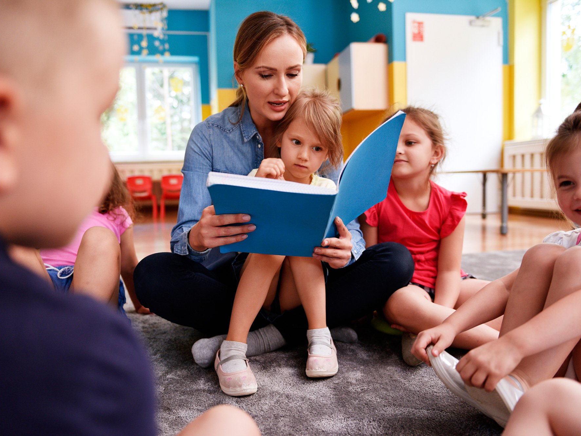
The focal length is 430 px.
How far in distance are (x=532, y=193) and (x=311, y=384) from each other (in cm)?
379

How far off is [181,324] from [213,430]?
70 cm

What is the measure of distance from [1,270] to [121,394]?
0.33ft

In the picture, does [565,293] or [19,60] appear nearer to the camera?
[19,60]

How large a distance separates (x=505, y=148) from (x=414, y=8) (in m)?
1.63

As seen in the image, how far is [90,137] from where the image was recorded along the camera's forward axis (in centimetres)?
28

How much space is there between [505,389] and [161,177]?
469 cm

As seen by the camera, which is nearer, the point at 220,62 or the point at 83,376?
the point at 83,376

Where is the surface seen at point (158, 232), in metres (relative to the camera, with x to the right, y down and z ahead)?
(-1.10, 0.12, 3.58)

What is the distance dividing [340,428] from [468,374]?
0.24m

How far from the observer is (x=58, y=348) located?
245mm

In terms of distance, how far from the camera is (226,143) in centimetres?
112

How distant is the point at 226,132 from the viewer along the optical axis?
1.12 m

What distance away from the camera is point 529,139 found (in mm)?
4177

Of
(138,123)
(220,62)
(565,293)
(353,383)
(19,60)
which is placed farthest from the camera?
(138,123)

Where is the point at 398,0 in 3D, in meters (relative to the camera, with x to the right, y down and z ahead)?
(1.01, -2.04, 4.02)

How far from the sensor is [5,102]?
24 centimetres

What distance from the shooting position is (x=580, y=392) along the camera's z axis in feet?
1.56

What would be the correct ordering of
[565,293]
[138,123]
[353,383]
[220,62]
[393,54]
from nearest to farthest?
[565,293] < [353,383] < [393,54] < [220,62] < [138,123]

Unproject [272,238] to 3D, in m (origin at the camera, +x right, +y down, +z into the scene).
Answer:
(-0.03, 0.04, 0.82)

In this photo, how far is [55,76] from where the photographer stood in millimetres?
256

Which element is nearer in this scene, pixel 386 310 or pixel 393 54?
pixel 386 310

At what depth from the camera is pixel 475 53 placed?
4156 mm
